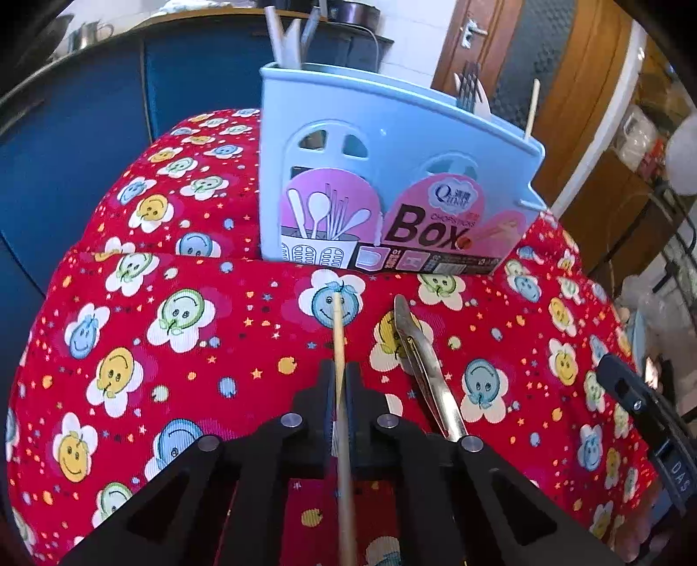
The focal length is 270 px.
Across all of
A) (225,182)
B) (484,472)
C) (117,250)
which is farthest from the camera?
(225,182)

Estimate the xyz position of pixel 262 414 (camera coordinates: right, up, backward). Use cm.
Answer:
(-3.6, -5.2, -10.9)

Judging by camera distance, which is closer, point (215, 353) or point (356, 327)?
point (215, 353)

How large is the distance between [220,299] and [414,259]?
12.0 centimetres

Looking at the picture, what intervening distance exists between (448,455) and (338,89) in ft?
0.440

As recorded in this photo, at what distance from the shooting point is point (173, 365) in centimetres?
11.2

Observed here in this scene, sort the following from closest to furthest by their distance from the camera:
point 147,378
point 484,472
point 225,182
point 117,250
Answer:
point 484,472 < point 147,378 < point 117,250 < point 225,182

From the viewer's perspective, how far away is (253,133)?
0.882ft

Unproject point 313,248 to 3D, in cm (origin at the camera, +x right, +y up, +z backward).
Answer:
(-1.7, 2.9, -15.3)

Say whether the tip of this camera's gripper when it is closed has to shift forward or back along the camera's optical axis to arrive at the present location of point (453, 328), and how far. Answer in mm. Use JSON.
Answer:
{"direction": "forward", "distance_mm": 22}

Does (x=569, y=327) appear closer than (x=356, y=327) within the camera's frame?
No

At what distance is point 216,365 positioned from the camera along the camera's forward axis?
118 millimetres

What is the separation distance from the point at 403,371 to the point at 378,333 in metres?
0.024

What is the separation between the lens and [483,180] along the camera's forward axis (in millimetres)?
118

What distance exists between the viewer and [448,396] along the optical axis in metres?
0.120

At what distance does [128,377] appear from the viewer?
10.2 centimetres

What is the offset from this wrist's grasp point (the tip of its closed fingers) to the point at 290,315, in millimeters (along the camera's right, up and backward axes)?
(-27, 26, -10)

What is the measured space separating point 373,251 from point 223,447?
12.7cm

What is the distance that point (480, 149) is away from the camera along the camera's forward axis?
0.102 m

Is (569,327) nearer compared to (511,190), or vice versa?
(511,190)

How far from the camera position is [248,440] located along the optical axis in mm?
70

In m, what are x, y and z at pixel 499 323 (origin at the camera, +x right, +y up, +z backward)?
(0.106, -0.017, -0.160)

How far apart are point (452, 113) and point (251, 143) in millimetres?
238

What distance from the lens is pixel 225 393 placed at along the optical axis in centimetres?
11.0

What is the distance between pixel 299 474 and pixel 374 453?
0.076 feet

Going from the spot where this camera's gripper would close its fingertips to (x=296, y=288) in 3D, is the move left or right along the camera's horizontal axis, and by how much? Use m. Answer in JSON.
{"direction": "left", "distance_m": 0.026}

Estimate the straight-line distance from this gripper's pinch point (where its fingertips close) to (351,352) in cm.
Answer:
0.9
